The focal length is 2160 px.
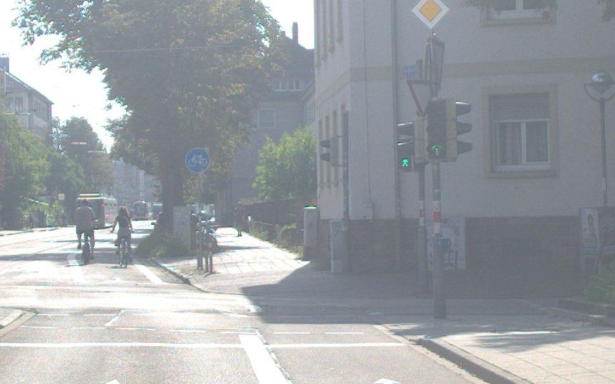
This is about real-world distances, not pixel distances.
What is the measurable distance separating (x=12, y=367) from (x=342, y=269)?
25999 millimetres

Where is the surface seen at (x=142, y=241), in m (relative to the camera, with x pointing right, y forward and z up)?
(-4.39, 57.62, -1.32)

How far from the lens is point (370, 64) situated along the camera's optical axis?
43696 mm

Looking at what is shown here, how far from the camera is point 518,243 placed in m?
42.7

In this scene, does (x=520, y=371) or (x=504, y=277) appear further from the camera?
(x=504, y=277)

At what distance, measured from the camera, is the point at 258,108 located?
261 ft

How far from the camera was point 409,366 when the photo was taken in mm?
21416

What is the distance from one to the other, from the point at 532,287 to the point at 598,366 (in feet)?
65.8

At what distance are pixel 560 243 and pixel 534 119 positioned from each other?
8.19 ft

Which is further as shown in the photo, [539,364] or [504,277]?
[504,277]

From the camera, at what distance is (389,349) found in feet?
79.3

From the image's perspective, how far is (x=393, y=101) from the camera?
143ft

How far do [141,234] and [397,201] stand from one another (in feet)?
50.7

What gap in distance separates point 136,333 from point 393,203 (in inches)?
660

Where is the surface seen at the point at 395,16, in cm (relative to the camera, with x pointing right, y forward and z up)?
(176, 4349, 350)

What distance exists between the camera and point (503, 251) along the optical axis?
141ft

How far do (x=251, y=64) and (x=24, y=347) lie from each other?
48476 mm

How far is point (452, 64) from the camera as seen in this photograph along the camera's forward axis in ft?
142

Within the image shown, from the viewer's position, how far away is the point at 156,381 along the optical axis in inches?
765

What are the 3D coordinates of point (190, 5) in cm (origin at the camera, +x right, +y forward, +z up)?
(-396, 7312, 623)
